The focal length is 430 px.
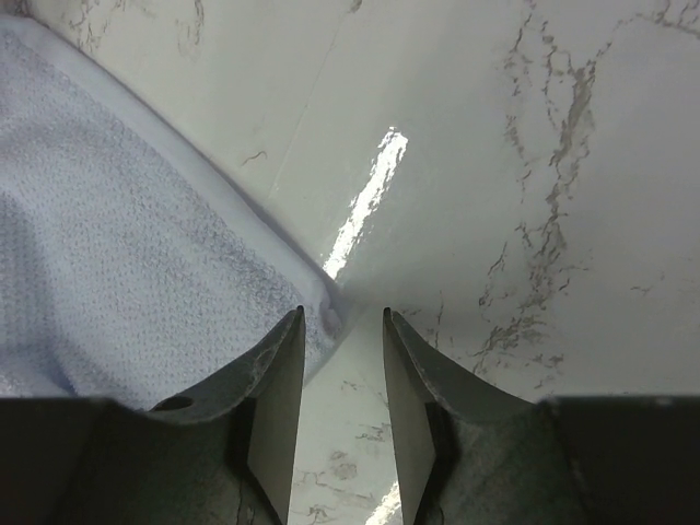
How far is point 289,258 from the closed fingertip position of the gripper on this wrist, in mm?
35

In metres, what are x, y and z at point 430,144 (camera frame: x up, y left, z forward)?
(0.038, -0.026, 0.135)

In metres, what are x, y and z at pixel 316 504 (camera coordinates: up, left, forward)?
(-0.105, 0.014, 0.185)

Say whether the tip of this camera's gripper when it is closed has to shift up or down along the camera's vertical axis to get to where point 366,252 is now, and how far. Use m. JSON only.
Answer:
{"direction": "up", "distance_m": 0.025}

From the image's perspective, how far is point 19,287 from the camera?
0.25m

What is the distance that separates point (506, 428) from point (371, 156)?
0.376 feet

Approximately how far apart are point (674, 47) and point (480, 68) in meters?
0.05

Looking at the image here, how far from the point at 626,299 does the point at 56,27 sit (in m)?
0.26

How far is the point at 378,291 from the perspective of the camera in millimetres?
152

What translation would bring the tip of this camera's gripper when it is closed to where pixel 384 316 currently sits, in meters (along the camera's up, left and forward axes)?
(0.002, -0.015, 0.001)

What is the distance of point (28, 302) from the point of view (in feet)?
0.82

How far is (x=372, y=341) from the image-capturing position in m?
0.16

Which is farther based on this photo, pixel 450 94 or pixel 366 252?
pixel 366 252

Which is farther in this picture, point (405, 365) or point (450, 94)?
point (450, 94)

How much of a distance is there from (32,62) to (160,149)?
0.09 m

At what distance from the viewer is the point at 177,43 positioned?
169 mm

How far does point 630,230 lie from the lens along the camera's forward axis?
11.6 centimetres

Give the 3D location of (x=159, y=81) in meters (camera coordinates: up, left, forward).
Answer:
(0.076, 0.079, 0.177)

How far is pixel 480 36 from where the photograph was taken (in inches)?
4.83

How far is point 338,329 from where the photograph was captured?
0.16 m

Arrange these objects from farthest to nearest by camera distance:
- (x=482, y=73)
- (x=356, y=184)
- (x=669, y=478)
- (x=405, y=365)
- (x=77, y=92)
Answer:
(x=77, y=92)
(x=356, y=184)
(x=482, y=73)
(x=405, y=365)
(x=669, y=478)

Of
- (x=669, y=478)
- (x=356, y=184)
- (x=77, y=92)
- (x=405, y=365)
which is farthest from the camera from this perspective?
(x=77, y=92)

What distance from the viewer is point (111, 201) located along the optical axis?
203mm

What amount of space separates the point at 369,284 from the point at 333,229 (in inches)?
0.94

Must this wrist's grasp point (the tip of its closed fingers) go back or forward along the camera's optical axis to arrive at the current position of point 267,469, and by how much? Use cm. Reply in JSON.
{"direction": "back", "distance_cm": 6.7}

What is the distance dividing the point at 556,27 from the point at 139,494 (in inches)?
5.39
